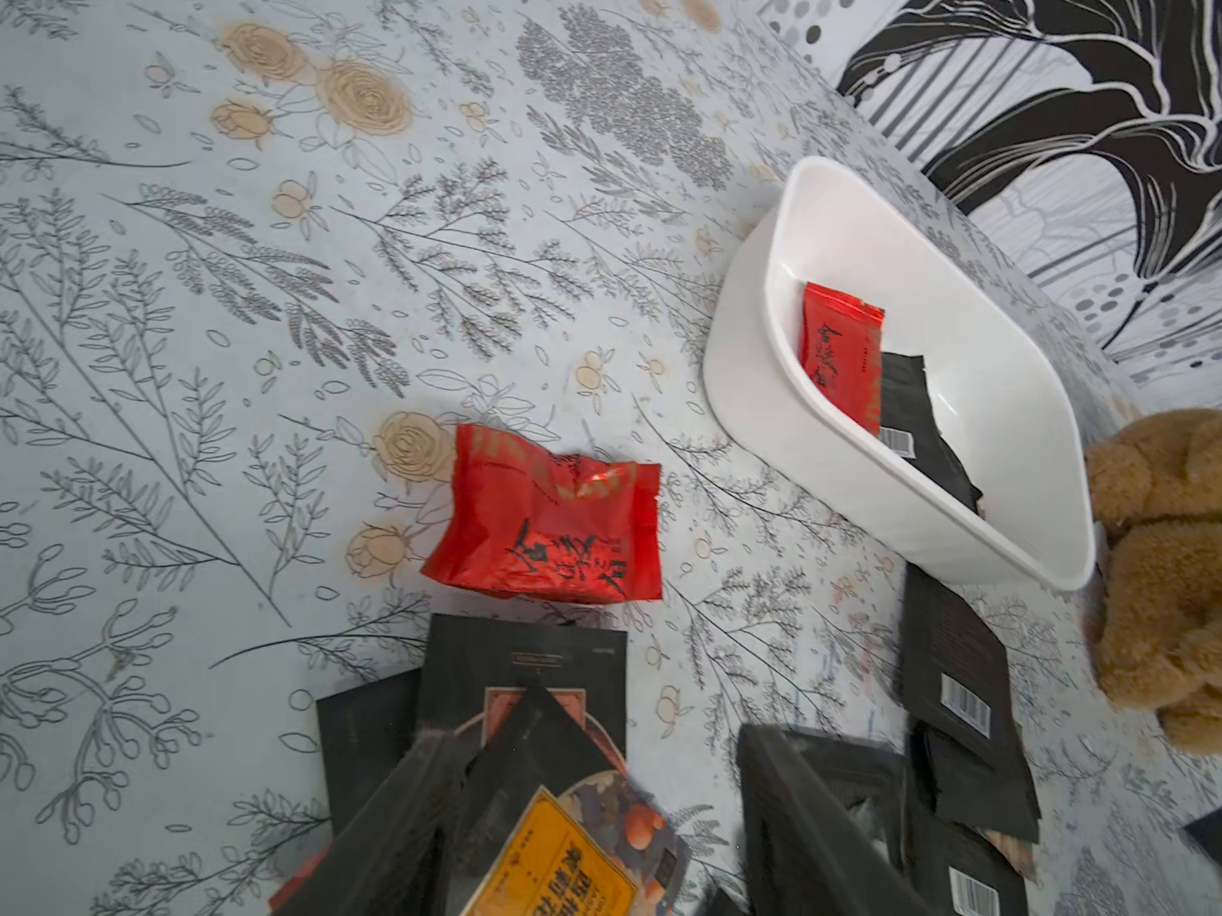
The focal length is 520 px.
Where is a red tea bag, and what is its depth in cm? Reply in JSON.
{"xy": [553, 529], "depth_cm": 18.8}
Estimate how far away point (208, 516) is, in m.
0.166
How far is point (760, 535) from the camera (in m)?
0.271
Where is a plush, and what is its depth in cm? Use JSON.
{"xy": [1199, 619], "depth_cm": 34.9}
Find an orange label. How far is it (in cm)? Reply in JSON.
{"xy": [553, 875], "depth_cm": 16.0}
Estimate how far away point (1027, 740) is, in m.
0.318
